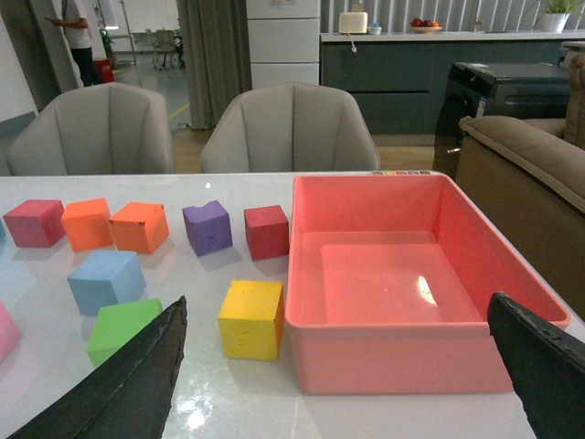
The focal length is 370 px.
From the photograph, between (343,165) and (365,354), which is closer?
(365,354)

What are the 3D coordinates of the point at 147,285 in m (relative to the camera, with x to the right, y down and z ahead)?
(-0.210, 0.089, 0.523)

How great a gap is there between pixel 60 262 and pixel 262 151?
611 millimetres

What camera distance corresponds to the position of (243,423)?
0.346m

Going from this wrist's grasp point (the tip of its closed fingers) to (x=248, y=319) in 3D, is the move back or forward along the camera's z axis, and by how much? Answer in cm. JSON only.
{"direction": "forward", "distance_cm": 27.4}

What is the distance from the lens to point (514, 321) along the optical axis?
0.088 m

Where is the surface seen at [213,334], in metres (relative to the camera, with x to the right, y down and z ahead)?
(-0.097, 0.134, 0.441)

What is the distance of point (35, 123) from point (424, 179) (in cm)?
104.7

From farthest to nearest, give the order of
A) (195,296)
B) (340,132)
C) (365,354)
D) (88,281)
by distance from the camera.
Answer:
(340,132), (195,296), (88,281), (365,354)

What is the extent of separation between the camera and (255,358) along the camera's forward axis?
1.322 ft

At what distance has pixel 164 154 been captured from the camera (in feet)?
3.242

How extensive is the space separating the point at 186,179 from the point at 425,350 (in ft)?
2.227

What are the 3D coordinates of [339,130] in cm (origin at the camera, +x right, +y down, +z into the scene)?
(12.9, -25.8, 100.5)

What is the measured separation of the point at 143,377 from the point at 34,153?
117.5 cm

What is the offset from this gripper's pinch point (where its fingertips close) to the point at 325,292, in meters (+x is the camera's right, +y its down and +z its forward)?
(0.038, 0.072, 0.403)

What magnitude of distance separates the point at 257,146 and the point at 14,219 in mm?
612

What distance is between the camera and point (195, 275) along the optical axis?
21.33 inches

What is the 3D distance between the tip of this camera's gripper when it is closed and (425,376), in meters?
0.297

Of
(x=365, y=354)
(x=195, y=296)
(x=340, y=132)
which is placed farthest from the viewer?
(x=340, y=132)

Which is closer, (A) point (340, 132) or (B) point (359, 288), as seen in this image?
(B) point (359, 288)

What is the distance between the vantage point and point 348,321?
45.5cm

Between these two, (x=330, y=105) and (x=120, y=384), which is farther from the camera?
(x=330, y=105)

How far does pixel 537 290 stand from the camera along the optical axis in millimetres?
351

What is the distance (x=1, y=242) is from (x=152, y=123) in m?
0.497

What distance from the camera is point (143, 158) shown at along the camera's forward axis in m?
1.002

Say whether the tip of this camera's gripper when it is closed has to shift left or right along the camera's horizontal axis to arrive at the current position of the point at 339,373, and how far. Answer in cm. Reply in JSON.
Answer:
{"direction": "right", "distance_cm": 3.6}

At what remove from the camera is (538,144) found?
47.72 inches
